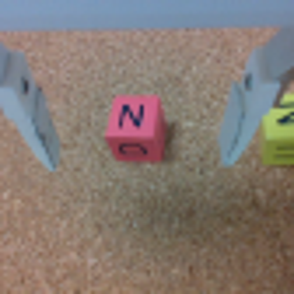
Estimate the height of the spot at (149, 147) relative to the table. 2.0 cm
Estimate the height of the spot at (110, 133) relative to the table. 3.4 cm
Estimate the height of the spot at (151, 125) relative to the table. 3.4 cm
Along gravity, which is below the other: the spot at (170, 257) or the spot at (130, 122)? The spot at (170, 257)
